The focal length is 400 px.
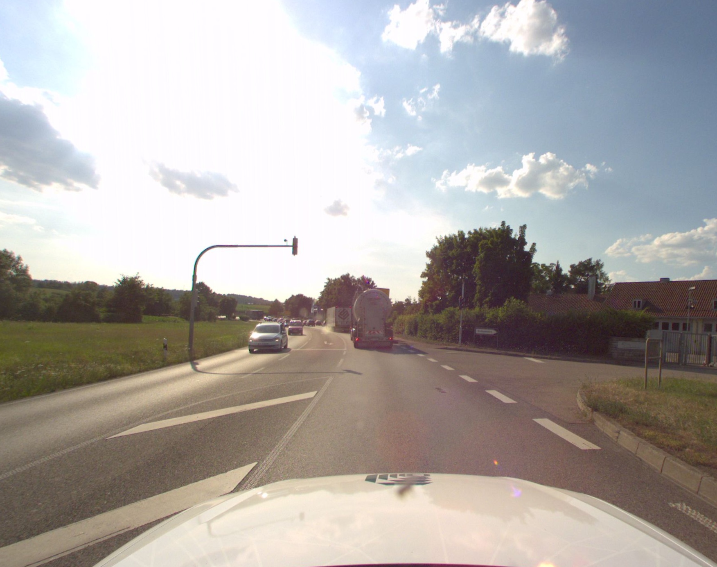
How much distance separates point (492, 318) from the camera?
26201mm

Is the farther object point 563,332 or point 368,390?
point 563,332

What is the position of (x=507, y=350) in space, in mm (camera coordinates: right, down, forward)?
(9385, 4105, 23726)

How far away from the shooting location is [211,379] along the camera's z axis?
38.1ft

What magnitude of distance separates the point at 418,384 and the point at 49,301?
7242 cm

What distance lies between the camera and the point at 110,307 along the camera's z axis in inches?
3063

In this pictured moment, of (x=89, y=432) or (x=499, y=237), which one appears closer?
(x=89, y=432)

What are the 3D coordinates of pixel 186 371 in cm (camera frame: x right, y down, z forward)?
(-592, 305, 1421)

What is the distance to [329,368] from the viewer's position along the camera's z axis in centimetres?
1380

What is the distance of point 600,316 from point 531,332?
4164 millimetres

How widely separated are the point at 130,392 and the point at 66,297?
66.5 metres

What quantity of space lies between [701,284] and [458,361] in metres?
48.1

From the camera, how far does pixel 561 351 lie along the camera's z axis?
23121 millimetres

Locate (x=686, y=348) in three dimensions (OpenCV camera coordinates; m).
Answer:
(19.82, 3.82, 21.93)

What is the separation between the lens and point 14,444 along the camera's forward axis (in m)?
5.53

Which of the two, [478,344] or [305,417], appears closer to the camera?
[305,417]

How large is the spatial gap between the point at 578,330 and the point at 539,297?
4228 cm

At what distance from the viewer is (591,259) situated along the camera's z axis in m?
67.0

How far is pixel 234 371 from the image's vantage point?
13594 mm

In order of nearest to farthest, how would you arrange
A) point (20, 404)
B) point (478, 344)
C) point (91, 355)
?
point (20, 404) < point (91, 355) < point (478, 344)

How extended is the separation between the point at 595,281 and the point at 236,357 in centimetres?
5567

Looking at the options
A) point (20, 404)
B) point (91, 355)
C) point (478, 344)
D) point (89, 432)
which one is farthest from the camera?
point (478, 344)

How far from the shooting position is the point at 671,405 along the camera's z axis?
610cm
